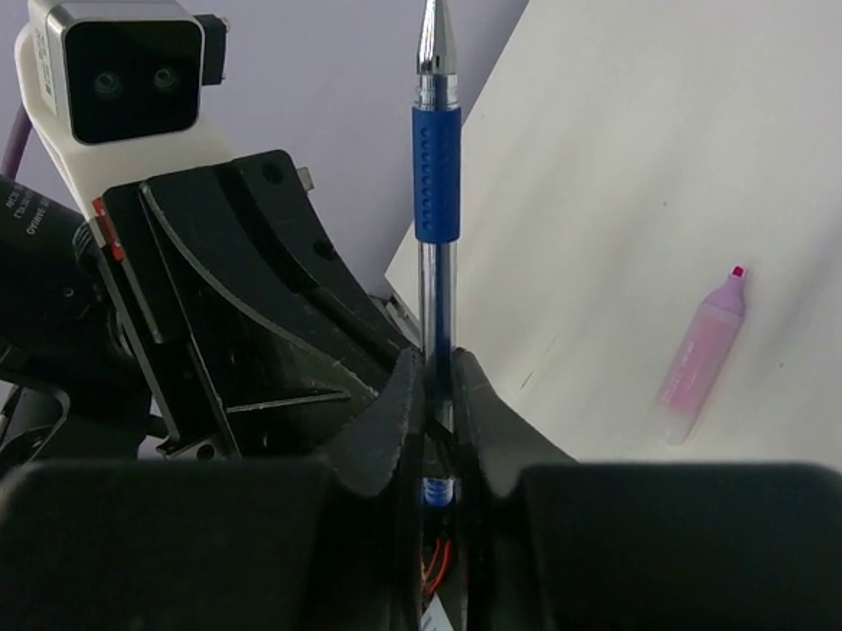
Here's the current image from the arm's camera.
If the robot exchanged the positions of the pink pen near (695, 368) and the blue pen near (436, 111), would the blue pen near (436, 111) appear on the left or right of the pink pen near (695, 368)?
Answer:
right
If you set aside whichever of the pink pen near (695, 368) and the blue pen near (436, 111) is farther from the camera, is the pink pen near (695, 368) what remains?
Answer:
no
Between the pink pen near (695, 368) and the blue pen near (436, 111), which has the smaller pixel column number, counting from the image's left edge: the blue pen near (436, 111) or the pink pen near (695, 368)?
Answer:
the blue pen
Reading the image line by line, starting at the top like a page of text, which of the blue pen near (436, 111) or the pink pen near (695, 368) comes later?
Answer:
the pink pen
